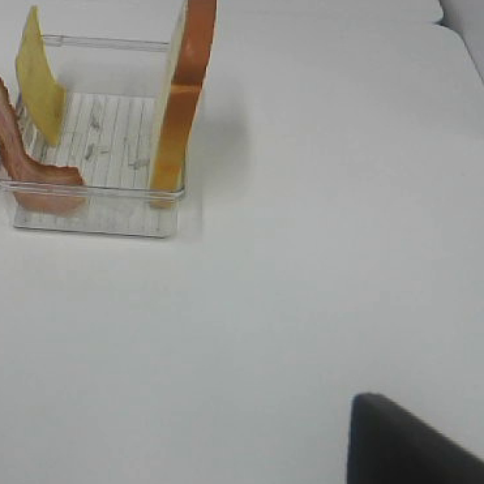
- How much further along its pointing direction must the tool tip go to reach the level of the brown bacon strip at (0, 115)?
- 35.2 centimetres
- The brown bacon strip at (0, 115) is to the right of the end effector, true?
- nope
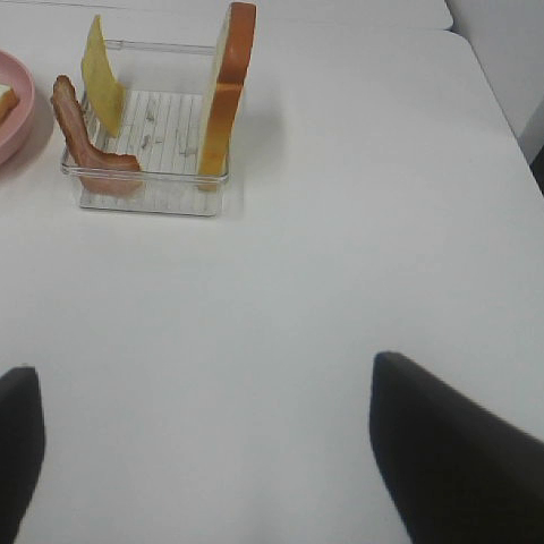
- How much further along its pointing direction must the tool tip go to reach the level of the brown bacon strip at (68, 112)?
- 35.1 centimetres
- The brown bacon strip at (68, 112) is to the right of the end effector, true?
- nope
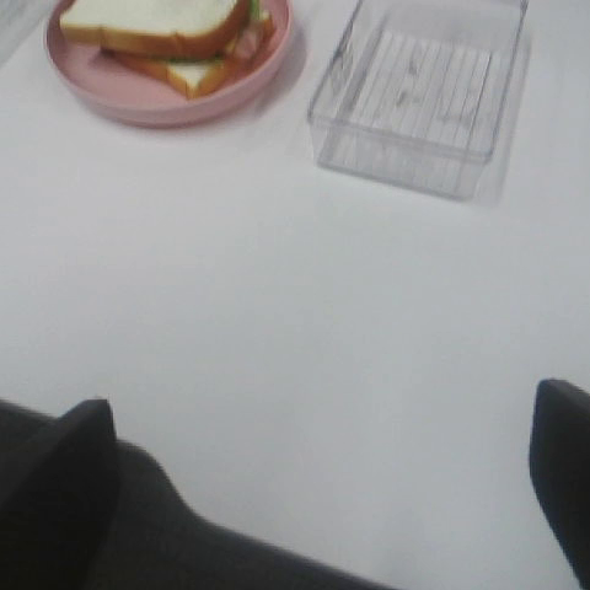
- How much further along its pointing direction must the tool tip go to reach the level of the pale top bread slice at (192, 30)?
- 40.4 centimetres
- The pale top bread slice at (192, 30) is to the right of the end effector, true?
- nope
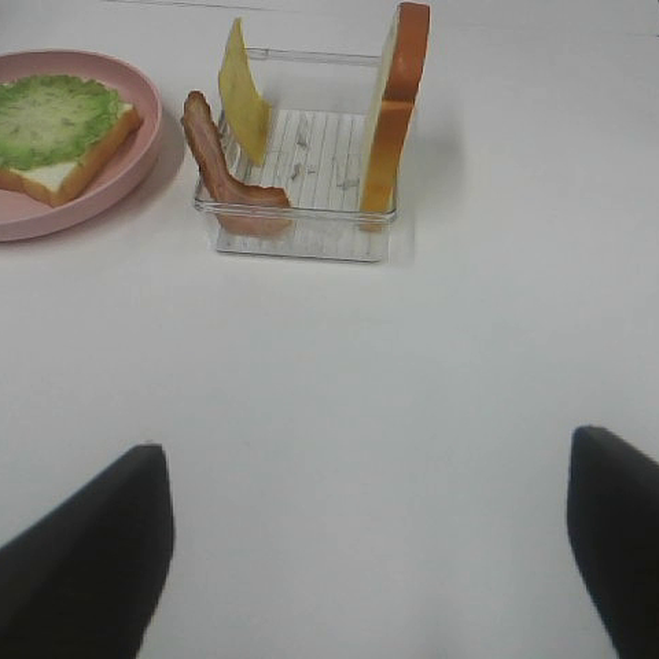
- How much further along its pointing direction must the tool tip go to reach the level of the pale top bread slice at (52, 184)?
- 38.0 centimetres
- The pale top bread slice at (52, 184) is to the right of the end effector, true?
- nope
